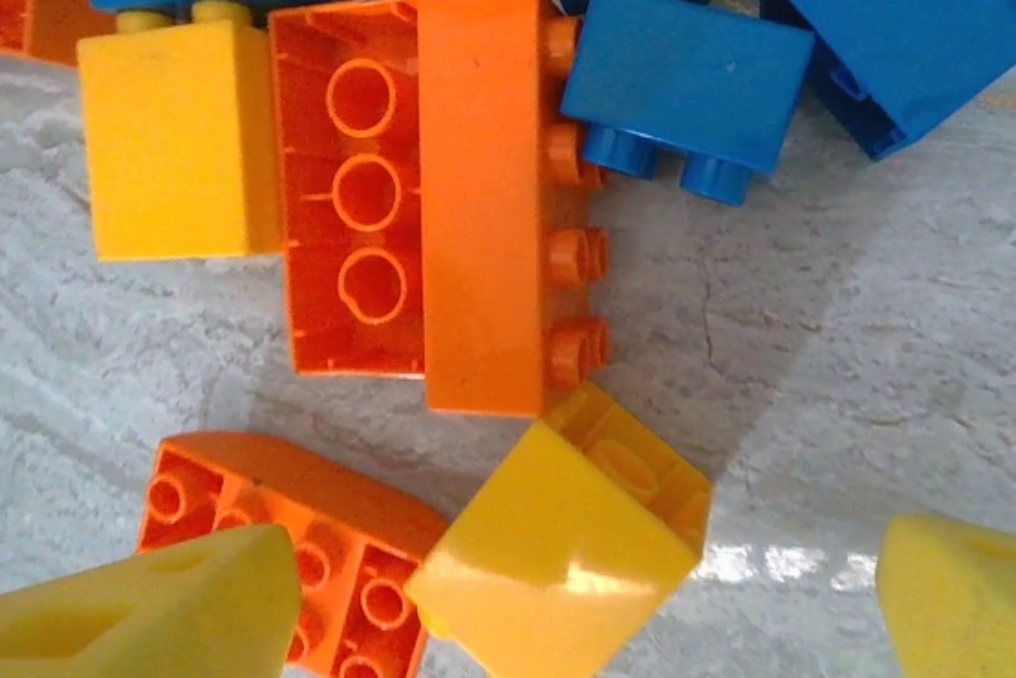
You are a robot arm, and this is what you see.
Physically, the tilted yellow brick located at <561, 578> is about 5cm in length.
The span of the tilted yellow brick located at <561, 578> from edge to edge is 3cm.
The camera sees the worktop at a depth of 12cm.
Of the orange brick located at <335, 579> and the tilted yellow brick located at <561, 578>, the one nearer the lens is the tilted yellow brick.
